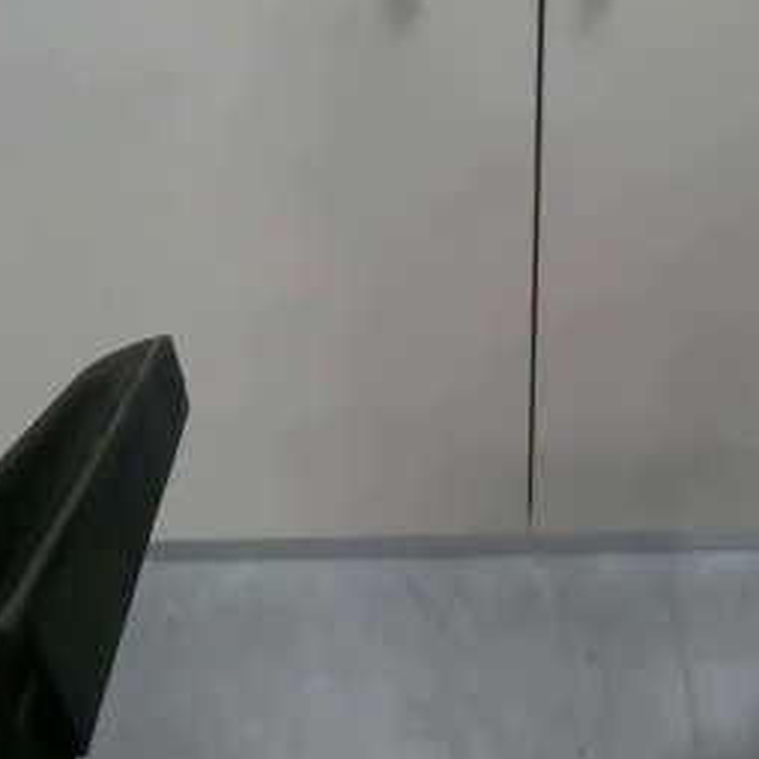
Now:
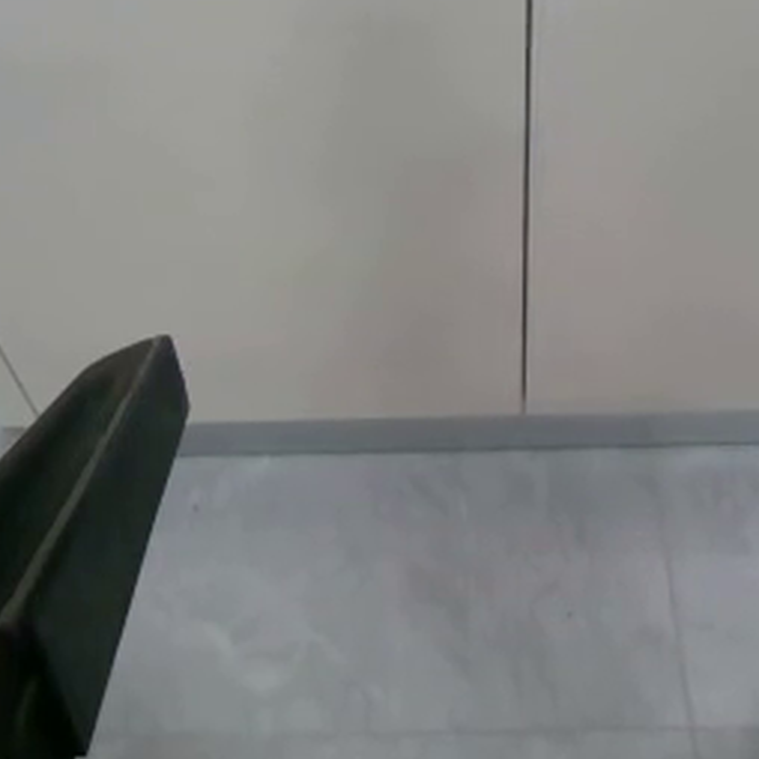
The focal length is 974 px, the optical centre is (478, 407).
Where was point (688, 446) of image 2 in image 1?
[709, 550]
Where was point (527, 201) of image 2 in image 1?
[535, 322]
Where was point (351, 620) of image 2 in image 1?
[340, 755]
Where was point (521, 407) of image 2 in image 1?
[527, 523]
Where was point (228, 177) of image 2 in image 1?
[194, 299]
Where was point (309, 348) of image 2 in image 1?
[291, 468]
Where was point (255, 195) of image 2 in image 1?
[225, 317]
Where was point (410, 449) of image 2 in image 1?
[406, 552]
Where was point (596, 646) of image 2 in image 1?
out of view
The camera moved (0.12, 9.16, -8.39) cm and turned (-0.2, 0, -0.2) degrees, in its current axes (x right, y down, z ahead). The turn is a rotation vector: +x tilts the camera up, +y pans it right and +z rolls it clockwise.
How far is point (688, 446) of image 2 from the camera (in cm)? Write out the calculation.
Match in image 1: (709, 550)
Lens distortion: small
Corrected for the turn = (709, 550) rotated by (0.2, 0, 0.2) degrees = (708, 547)
Shift in y = 547 - 446 = 101 px
Pixels from centre = 547 - 407 = 140 px
Depth = (focal length * move down - pixels from centre * move ahead) / shift = (974 * 9.16 - 140 * (-8.39)) / 101 = (8921.84 - (-1174.6)) / 101 = 10096.44 / 101 = 100.0 cm
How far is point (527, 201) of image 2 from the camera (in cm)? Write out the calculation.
Match in image 1: (535, 322)
Lens distortion: small
Corrected for the turn = (535, 322) rotated by (0.2, 0, 0.2) degrees = (535, 319)
Shift in y = 319 - 201 = 118 px
Pixels from centre = 319 - 407 = -88 px
Depth = (focal length * move down - pixels from centre * move ahead) / shift = (974 * 9.16 - (-88) * (-8.39)) / 118 = (8921.84 - 738.32) / 118 = 8183.52 / 118 = 69.4 cm
